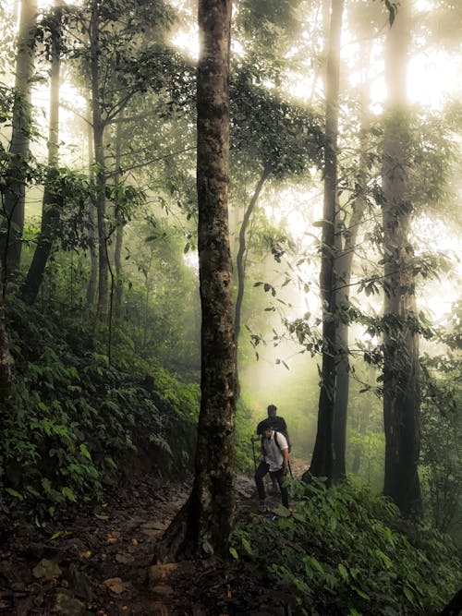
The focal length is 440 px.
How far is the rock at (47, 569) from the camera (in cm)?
375.9
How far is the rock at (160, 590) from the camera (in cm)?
382.7
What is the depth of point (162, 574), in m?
4.016
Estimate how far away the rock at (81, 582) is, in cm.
373.6
